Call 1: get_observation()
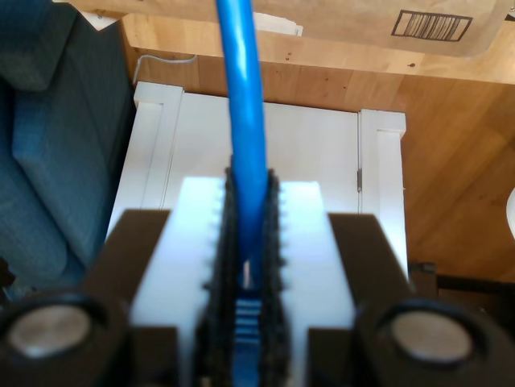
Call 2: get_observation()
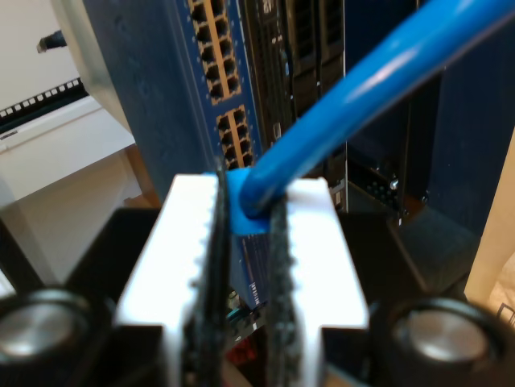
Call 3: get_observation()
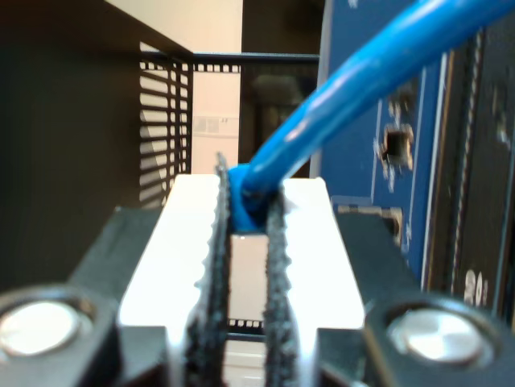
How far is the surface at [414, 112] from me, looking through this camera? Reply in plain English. In camera coordinates, the surface at [414, 112] has a depth of 0.7 feet.
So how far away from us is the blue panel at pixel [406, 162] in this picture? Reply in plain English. The range from the camera to the blue panel at pixel [406, 162] is 0.7 feet.
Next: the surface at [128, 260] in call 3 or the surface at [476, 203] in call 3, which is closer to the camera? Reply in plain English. Of the surface at [128, 260] in call 3 and the surface at [476, 203] in call 3, the camera is closer to the surface at [128, 260] in call 3.
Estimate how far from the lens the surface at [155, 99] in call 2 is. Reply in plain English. The distance between the camera and the surface at [155, 99] in call 2 comes out to 1.5 feet.
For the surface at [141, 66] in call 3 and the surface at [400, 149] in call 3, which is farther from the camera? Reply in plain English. Of the surface at [141, 66] in call 3 and the surface at [400, 149] in call 3, the one with the larger depth is the surface at [141, 66] in call 3.
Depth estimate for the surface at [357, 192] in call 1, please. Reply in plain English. The depth of the surface at [357, 192] in call 1 is 6.6 feet.
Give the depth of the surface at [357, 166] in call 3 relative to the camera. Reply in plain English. The surface at [357, 166] in call 3 lies at roughly 0.7 feet from the camera.
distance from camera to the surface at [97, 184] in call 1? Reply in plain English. The image puts the surface at [97, 184] in call 1 at a depth of 5.4 feet.
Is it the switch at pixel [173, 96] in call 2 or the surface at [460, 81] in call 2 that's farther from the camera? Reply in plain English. Seen from the camera, of the switch at pixel [173, 96] in call 2 and the surface at [460, 81] in call 2 the further one is the surface at [460, 81] in call 2.
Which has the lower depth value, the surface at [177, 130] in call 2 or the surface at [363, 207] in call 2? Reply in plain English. Weighing the surface at [177, 130] in call 2 against the surface at [363, 207] in call 2 for camera distance, the nearer is the surface at [177, 130] in call 2.
